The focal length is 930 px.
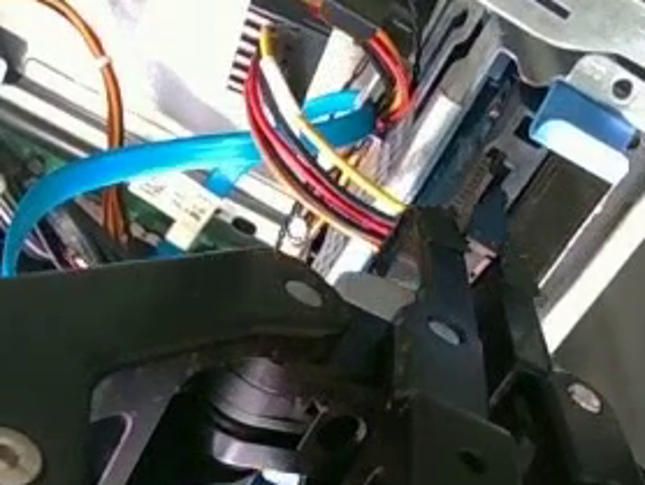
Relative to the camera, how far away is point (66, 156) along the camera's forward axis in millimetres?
333

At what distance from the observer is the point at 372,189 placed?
164 millimetres

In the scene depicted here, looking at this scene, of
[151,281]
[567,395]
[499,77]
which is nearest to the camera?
[151,281]

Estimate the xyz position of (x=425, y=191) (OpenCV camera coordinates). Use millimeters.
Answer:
(19, -9, 171)

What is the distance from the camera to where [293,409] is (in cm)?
10.7

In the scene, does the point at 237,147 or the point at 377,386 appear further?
the point at 237,147

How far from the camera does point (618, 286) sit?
0.997ft

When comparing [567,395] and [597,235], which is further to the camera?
[597,235]

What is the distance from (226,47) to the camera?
31.6cm

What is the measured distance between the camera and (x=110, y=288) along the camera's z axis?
0.096 m

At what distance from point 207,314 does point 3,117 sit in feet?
0.828

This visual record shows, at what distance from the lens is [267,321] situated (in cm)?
10.4

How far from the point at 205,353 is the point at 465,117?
84mm

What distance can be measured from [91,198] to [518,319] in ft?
0.589

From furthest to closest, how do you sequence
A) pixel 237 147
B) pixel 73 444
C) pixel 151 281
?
1. pixel 237 147
2. pixel 151 281
3. pixel 73 444

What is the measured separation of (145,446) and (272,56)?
0.084 meters

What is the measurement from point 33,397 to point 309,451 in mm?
38

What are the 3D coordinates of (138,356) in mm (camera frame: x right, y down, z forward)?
(-17, 11, 89)

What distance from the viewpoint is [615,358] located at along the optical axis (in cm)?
27.9

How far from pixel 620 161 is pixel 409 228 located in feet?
0.117

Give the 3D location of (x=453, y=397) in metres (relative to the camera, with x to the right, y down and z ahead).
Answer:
(0.015, 0.017, 0.102)

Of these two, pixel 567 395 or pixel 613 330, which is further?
pixel 613 330

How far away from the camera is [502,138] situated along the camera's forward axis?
0.158 m
